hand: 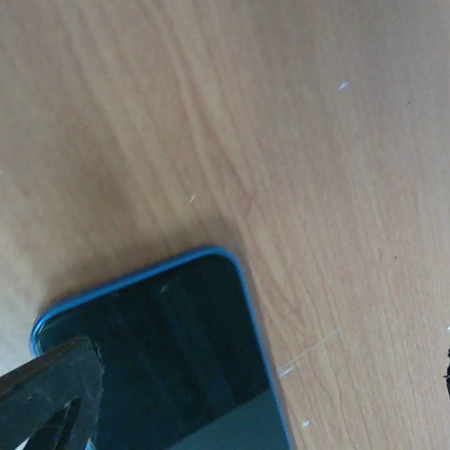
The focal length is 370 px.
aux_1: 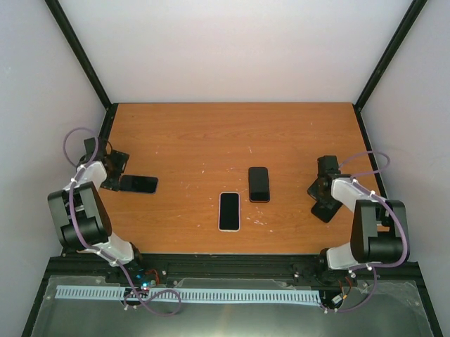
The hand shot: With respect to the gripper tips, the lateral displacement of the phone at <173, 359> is 37 millimeters left.
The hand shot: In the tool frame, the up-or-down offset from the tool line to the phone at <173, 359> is 32 millimeters down.
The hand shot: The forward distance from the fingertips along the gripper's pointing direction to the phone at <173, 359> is 31 millimeters.
